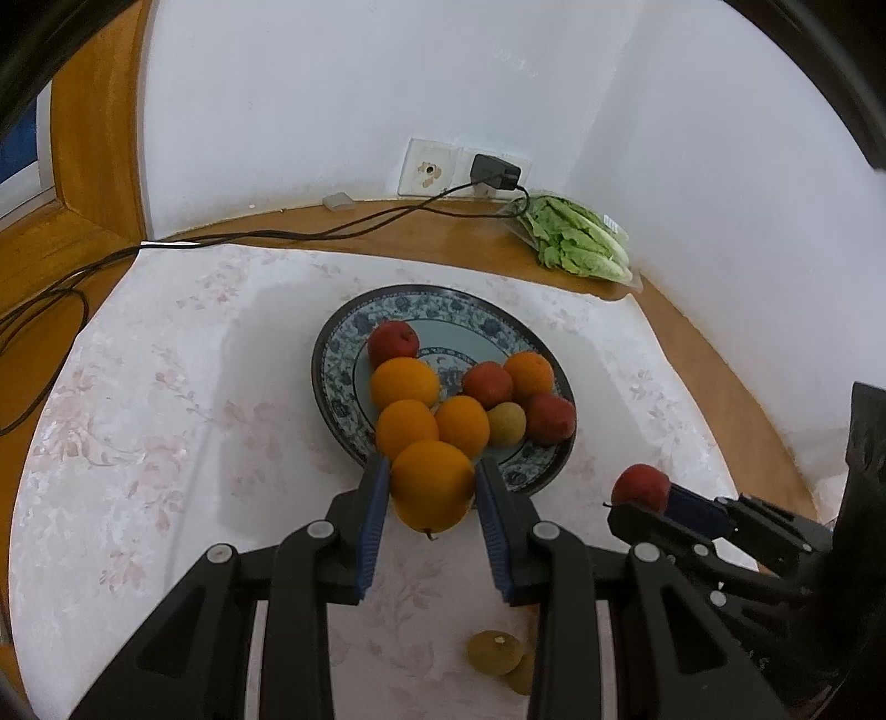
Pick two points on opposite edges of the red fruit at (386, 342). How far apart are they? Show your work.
Actual size ≈ 3.0 cm
Edge pixels: (367, 348), (416, 334)
Size in the image = √((416 − 367)² + (348 − 334)²) = 51 px
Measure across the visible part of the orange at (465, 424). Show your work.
Actual size ≈ 3.1 cm
Edge pixels: (438, 408), (489, 438)
Size in the image = √((489 − 438)² + (438 − 408)²) = 59 px
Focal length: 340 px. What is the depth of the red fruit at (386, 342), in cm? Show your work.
Depth = focal length × actual size / size in the image = 340 × 3.0 / 51 = 20.0 cm
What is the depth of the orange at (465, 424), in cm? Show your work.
Depth = focal length × actual size / size in the image = 340 × 3.1 / 59 = 17.9 cm
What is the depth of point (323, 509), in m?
0.153
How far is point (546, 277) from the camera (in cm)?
39.2
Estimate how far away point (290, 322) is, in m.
0.229
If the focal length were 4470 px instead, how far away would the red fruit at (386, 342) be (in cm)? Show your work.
Depth = focal length × actual size / size in the image = 4470 × 3.0 / 51 = 262.9 cm
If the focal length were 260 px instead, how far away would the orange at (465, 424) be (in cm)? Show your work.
Depth = focal length × actual size / size in the image = 260 × 3.1 / 59 = 13.7 cm
